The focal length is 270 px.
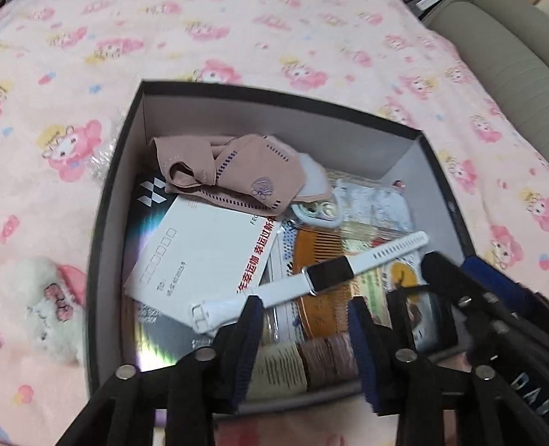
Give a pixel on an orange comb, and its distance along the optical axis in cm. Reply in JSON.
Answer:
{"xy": [318, 247], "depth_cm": 22.8}

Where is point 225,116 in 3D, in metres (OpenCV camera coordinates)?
(-0.046, -0.095, 0.229)

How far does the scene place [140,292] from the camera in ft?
0.559

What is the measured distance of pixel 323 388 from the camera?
6.18 inches

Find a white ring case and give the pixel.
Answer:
(320, 212)

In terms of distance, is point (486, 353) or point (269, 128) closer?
point (486, 353)

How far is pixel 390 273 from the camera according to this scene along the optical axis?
0.793 feet

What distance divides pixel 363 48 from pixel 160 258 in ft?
2.083

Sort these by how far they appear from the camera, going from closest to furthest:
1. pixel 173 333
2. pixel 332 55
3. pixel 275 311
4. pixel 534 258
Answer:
pixel 173 333
pixel 275 311
pixel 534 258
pixel 332 55

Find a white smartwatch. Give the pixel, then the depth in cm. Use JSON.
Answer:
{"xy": [327, 276], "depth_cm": 20.9}

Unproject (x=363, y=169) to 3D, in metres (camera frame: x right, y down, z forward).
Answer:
(0.108, -0.067, 0.318)

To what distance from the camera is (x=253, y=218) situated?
226 mm

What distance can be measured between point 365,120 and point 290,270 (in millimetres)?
166

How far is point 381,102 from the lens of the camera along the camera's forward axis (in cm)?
43.3

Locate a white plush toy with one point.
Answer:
[48,304]

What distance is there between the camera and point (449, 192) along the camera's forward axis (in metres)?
0.232

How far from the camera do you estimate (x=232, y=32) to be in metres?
0.411

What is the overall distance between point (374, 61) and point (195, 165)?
53.2 cm

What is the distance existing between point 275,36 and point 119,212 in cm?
46.5

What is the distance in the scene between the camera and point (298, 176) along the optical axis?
0.235m

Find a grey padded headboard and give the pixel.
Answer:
(547, 92)

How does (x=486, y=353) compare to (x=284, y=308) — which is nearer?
(x=486, y=353)

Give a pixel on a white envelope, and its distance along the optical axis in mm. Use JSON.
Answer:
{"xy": [203, 256], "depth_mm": 198}
